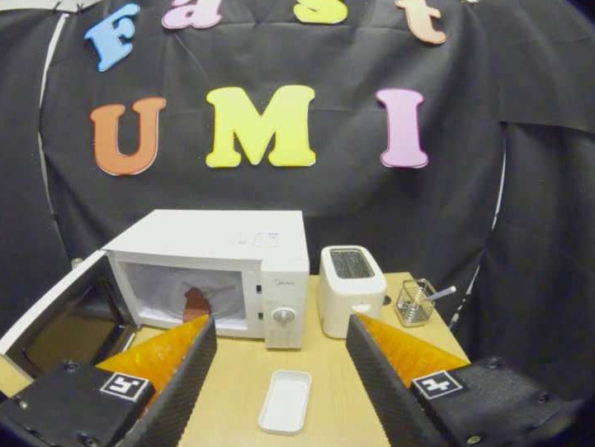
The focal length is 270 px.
Give me the range from the camera to the surface at (x=245, y=49).
Options: 88.6 inches | 28.3 inches | 16.0 inches | 50.1 inches
28.3 inches
Tell me the distance between the surface at (x=101, y=60) and the surface at (x=240, y=326).
Options: 45.5 inches | 26.8 inches
45.5 inches
How far away does the surface at (x=432, y=258) sit from the point where this was shot?
Options: 69.2 inches | 125.8 inches | 38.0 inches | 20.9 inches
38.0 inches
What depth would a depth sensor at the camera report for the surface at (x=240, y=326)?
Options: 20.1 inches | 13.2 inches
20.1 inches
Report the depth value at the surface at (x=101, y=60).
Options: 15.3 inches | 38.0 inches | 24.1 inches | 60.1 inches
24.1 inches
Need depth of the surface at (x=461, y=219) from the camera.
Options: 54.0 inches | 16.0 inches | 36.0 inches | 24.0 inches
36.0 inches
Need the farther of the surface at (x=83, y=325) and the surface at (x=79, y=225) from the camera.
Options: the surface at (x=83, y=325) | the surface at (x=79, y=225)
the surface at (x=79, y=225)
Checking: how far is the surface at (x=245, y=49) from the surface at (x=79, y=225)?
Options: 40.1 inches | 20.6 inches
40.1 inches
